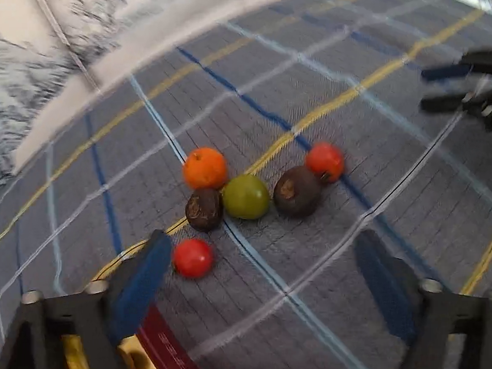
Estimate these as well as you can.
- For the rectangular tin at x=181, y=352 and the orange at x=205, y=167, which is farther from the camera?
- The orange.
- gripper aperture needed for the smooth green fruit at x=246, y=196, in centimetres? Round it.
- 4 centimetres.
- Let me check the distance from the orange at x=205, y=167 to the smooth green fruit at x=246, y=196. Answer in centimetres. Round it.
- 5 centimetres.
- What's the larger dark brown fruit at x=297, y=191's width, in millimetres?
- 40 millimetres.
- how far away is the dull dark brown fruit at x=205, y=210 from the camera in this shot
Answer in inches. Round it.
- 8 inches.
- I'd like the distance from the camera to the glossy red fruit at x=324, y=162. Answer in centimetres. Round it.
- 21 centimetres.
